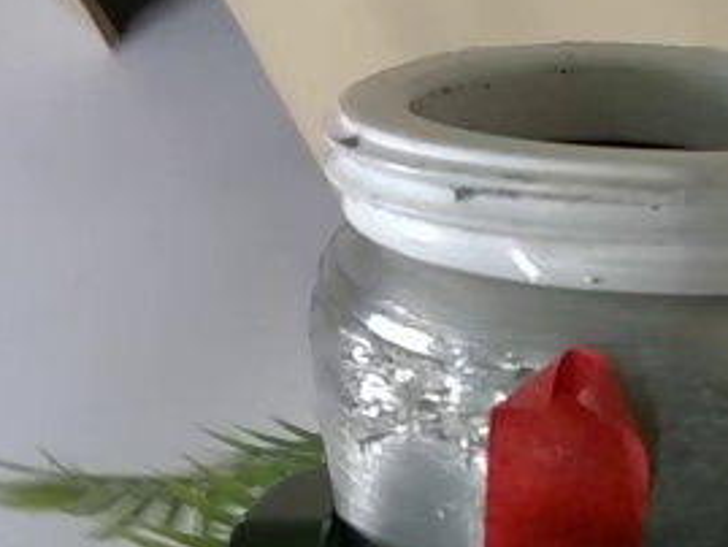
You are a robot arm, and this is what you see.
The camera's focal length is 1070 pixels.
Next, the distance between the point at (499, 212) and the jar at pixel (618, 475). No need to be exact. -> about 17 millimeters
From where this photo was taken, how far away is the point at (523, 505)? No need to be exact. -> about 62 millimeters
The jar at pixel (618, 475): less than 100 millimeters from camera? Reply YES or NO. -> YES
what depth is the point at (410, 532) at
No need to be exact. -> about 70 millimeters
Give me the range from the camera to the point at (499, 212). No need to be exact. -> about 63 millimeters
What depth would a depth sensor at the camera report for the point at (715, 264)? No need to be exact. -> about 60 millimeters
